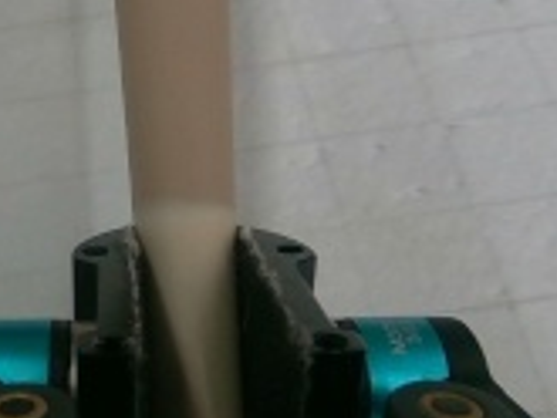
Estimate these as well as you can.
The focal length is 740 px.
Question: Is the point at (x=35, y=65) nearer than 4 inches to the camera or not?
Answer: no

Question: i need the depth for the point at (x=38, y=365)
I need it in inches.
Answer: 3.0 inches

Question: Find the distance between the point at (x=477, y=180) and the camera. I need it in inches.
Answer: 6.0 inches

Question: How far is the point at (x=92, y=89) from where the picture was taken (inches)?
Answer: 5.9 inches

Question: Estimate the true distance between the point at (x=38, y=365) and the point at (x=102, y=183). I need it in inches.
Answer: 2.6 inches

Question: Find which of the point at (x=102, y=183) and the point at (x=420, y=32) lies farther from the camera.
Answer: the point at (x=420, y=32)

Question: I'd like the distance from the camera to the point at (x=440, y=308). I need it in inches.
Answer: 5.4 inches

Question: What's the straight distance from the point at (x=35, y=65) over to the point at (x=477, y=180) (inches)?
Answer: 3.6 inches

